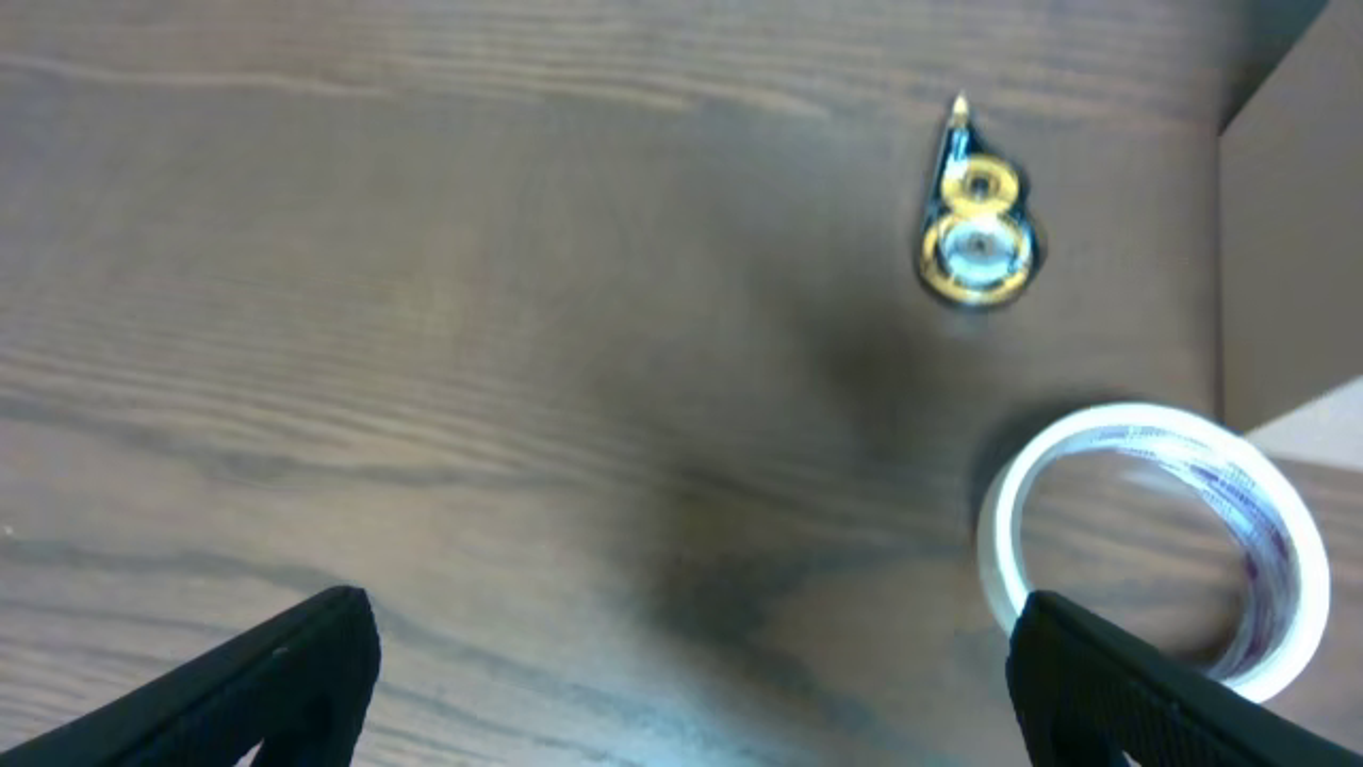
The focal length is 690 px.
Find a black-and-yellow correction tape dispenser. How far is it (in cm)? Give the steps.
Position in the image: (976, 263)
Endpoints: (928, 194), (1027, 213)
Apparent size = √((1027 − 928)² + (213 − 194)²) = 101 px
Real size ≈ 3.7 cm
Depth = focal length × real size / apparent size = 690 × 3.7 / 101 = 25.3 cm
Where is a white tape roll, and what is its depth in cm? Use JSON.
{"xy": [1153, 433], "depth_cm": 22.1}
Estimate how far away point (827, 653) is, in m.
0.229
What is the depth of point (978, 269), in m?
0.260
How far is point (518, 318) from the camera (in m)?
0.291
